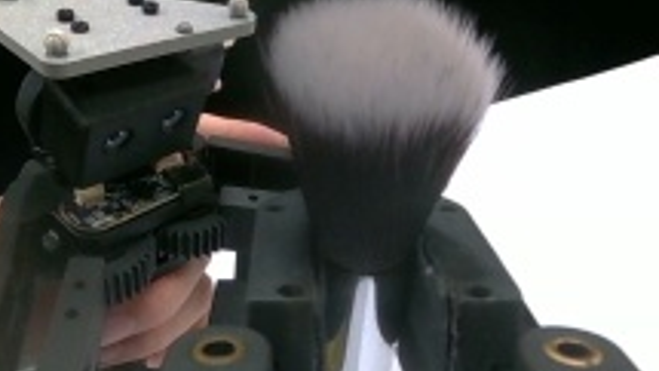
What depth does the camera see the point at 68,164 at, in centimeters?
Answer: 18.6 cm.
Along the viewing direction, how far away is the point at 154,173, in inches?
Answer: 8.3 in.
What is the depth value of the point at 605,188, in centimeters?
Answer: 44.1 cm.
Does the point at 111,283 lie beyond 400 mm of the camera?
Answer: Nope.
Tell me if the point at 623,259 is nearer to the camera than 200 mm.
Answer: Nope.
